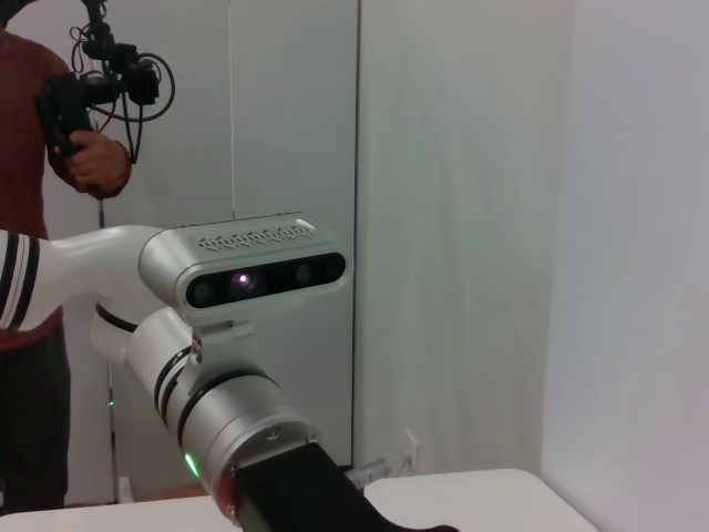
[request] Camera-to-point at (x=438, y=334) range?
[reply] About 1.60 m.
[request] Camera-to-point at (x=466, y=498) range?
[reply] About 0.78 m.
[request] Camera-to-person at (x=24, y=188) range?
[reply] About 1.18 m.
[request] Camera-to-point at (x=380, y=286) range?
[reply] About 2.02 m.
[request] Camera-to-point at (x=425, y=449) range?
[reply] About 1.71 m.
